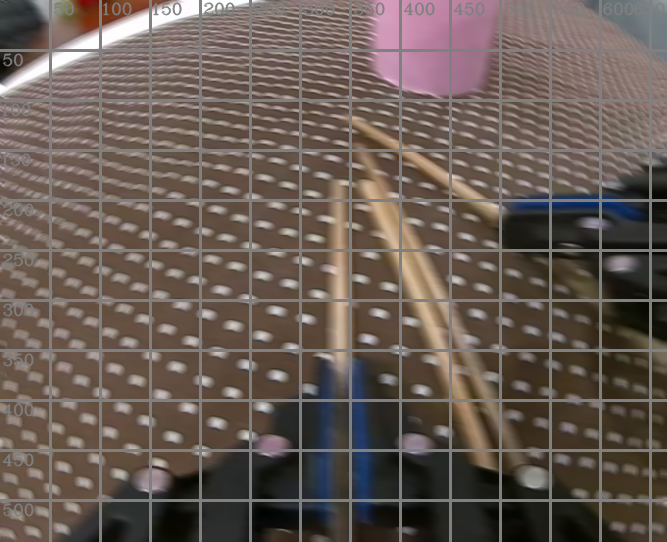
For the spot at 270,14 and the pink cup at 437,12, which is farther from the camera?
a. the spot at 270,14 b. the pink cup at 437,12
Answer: a
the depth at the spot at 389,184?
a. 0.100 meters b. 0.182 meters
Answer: b
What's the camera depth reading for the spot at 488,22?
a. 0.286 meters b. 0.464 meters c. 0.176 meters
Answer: c
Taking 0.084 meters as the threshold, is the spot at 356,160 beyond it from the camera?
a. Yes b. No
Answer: a
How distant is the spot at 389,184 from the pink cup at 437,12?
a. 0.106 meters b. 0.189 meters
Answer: a
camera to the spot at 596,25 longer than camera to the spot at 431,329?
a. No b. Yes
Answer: b
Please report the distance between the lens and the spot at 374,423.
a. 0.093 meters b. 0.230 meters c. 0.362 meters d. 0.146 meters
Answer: a
